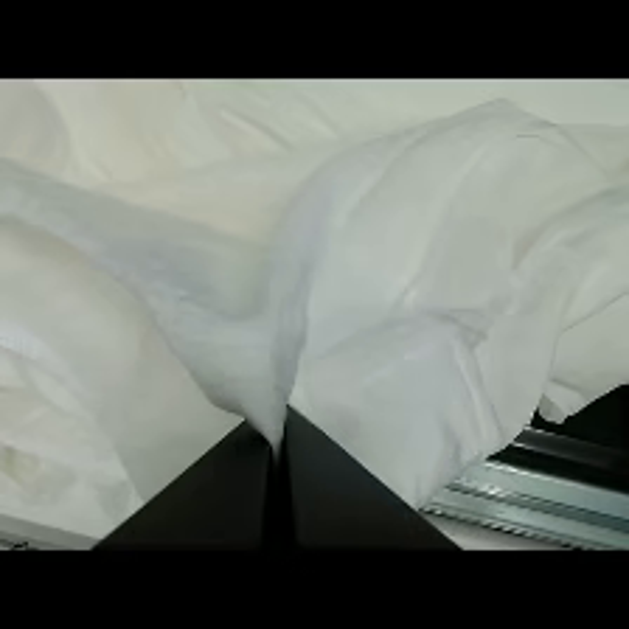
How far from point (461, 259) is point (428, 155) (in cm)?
4.9

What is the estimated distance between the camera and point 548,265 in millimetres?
272

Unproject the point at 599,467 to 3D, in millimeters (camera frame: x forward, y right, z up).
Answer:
(341, 172, -62)

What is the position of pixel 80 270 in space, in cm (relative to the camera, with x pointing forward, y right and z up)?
(29.2, -8.7, 3.6)

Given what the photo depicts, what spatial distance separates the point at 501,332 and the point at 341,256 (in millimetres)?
76

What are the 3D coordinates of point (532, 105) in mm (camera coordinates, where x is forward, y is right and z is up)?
(302, 121, 114)

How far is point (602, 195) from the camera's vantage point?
0.904 feet

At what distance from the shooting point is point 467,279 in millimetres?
278

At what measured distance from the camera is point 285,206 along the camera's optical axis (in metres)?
0.299

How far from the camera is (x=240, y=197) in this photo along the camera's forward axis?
0.304 metres

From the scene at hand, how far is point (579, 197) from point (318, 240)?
4.46 inches

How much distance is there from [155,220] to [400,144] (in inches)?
4.64

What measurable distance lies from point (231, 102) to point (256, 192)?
56mm

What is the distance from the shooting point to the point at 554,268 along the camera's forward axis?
0.892ft

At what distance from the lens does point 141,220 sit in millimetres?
304

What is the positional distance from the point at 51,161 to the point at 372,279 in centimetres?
18.4

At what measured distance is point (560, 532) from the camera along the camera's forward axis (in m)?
0.352

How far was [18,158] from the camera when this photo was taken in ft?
1.125
